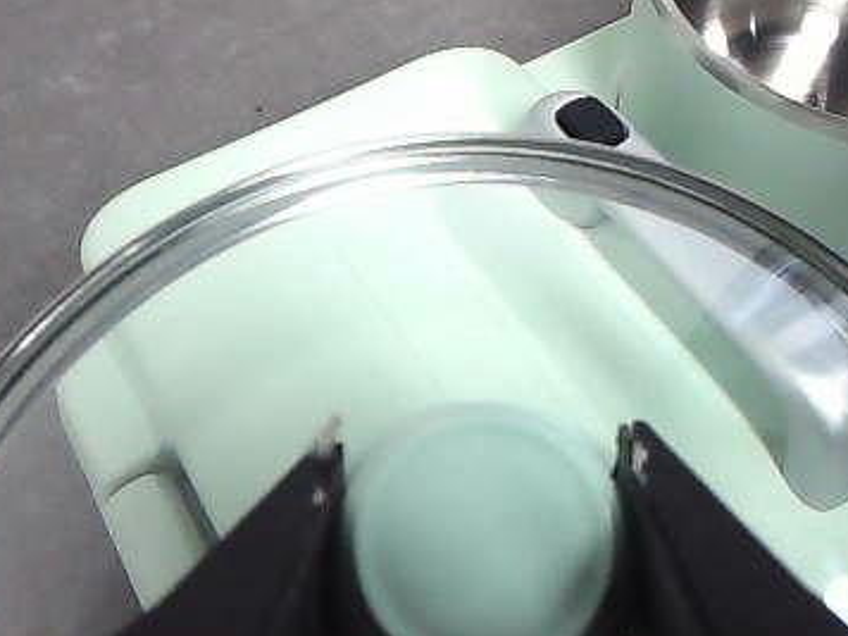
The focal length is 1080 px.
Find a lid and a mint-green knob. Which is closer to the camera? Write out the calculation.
Lid: pixel (482, 303), depth ~ 31.6 cm
Mint-green knob: pixel (482, 601), depth ~ 10.2 cm
Comparison: 10.2 < 31.6
Closer to the camera: mint-green knob
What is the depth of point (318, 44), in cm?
51.8
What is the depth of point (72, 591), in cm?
35.8
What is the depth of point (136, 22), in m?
0.53
